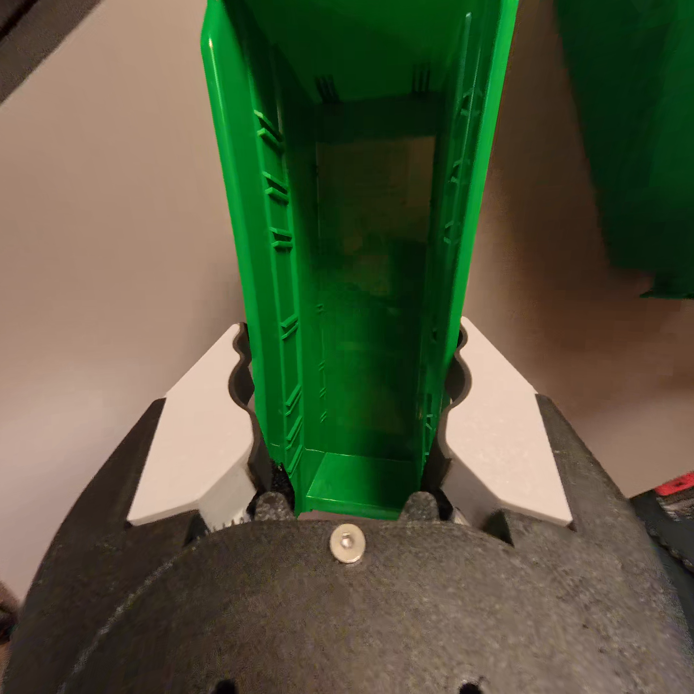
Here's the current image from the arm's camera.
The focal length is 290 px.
Operator: Tell me the distance from the viewpoint to the long narrow green bin at <360, 225>.
Robot: ~185 millimeters
Operator: Depth reading at the spot at pixel <482, 421>?
Robot: ~78 millimeters
Operator: What's the z-distance of the spot at pixel <492, 149> from the camera?
Robot: ~215 millimeters
Operator: 110 millimeters — is the spot at pixel <100, 82> closer than that to the camera? Return a boolean.
Robot: False
Operator: please estimate depth for the spot at pixel <645, 45>
Robot: ~147 millimeters
Operator: What's the as-the-crow-flies distance from the spot at pixel <645, 45> to the long narrow green bin at <360, 225>?
Robot: ~165 millimeters
Operator: Which would the camera see as farther away: the spot at pixel <555, 116> or the spot at pixel <322, 594>?
Robot: The spot at pixel <555, 116>
